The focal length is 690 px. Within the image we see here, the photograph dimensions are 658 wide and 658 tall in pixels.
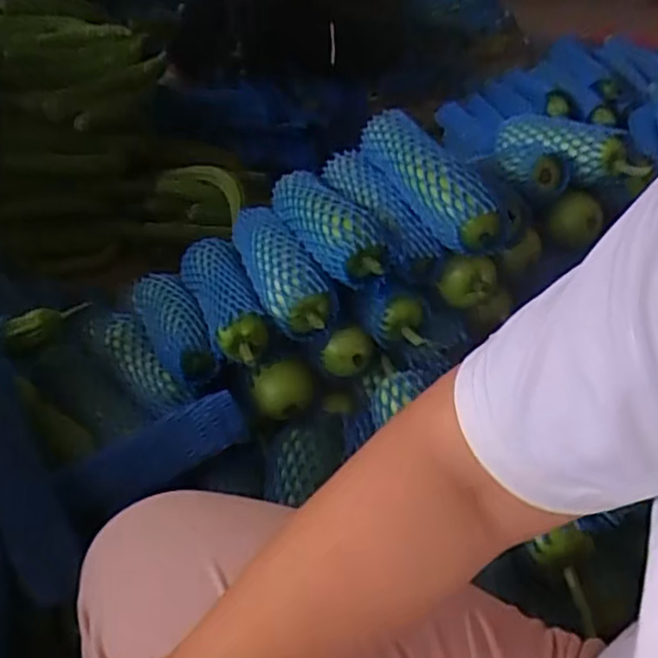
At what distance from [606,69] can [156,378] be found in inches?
38.88

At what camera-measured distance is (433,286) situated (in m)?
0.692

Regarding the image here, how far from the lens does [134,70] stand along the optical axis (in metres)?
1.346

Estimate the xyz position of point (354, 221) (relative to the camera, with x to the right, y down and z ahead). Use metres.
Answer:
(0.024, -0.103, 0.657)

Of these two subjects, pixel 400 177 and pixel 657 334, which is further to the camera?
pixel 400 177

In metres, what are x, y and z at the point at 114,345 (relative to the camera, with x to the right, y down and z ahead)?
(-0.241, 0.018, 0.775)

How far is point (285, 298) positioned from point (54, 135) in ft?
2.220

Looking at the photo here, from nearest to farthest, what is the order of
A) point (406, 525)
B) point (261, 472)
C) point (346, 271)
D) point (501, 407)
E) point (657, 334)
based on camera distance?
point (657, 334), point (501, 407), point (406, 525), point (346, 271), point (261, 472)

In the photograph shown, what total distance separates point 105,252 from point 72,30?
407mm

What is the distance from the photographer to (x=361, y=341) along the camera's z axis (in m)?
0.694

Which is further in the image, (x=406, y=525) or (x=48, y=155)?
(x=48, y=155)

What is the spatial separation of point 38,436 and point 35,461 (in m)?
0.025

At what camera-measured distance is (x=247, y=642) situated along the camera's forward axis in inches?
11.95

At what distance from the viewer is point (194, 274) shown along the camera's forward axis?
30.85 inches

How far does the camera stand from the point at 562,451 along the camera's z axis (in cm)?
27.2

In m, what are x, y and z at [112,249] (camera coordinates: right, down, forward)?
(-0.377, -0.138, 1.195)

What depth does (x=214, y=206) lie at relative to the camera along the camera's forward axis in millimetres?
1257

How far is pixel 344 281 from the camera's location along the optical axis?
657mm

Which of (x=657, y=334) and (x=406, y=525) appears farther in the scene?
(x=406, y=525)

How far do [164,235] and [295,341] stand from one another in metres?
0.641

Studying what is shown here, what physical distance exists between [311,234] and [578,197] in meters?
0.304

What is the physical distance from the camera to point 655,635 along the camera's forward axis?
0.266m

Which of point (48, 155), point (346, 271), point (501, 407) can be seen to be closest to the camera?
point (501, 407)
